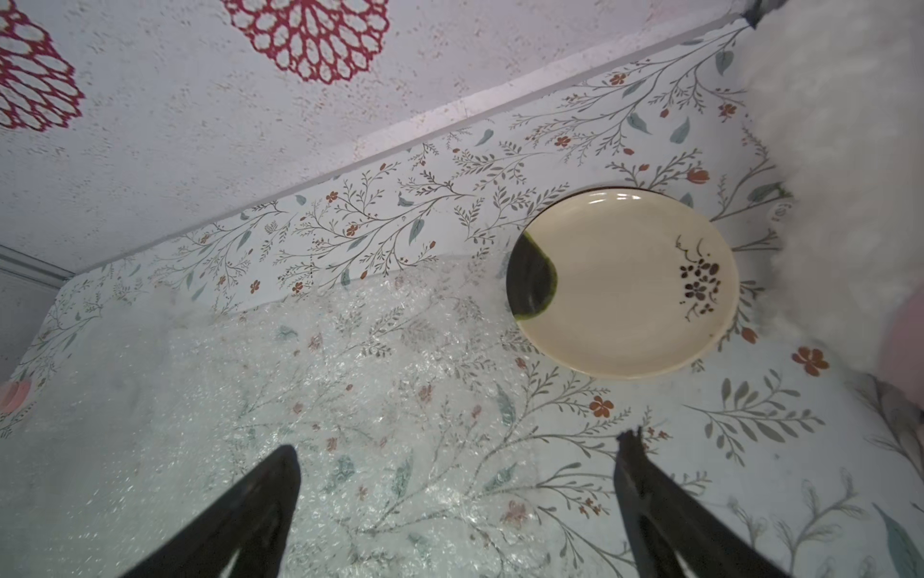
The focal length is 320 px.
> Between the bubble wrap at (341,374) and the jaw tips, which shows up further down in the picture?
the jaw tips
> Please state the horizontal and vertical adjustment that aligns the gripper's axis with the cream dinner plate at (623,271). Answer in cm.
right: 13.3 cm and down: 2.2 cm
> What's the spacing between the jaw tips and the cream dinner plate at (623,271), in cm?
roughly 22.4 cm
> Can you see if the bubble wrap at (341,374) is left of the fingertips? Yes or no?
yes
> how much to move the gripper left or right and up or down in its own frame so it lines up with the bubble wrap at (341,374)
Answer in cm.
left: 11.7 cm and down: 12.9 cm
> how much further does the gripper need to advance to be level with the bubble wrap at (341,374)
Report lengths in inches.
roughly 7.2 in
